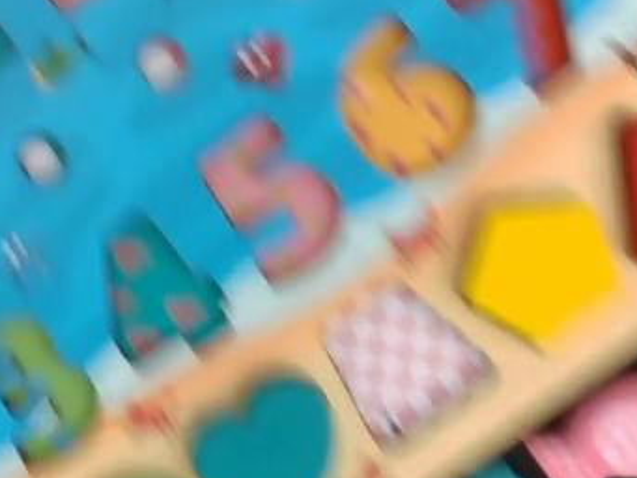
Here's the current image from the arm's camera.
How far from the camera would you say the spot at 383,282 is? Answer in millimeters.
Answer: Somewhere near 278 mm.
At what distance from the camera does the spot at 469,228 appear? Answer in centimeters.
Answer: Looks like 27.7 cm.
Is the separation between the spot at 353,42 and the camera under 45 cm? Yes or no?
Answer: Yes
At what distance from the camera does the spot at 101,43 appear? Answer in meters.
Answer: I'd say 0.284 m.
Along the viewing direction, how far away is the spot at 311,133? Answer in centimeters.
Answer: The spot at 311,133 sits about 28.0 cm away.
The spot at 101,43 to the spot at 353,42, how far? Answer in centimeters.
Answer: roughly 6.3 cm
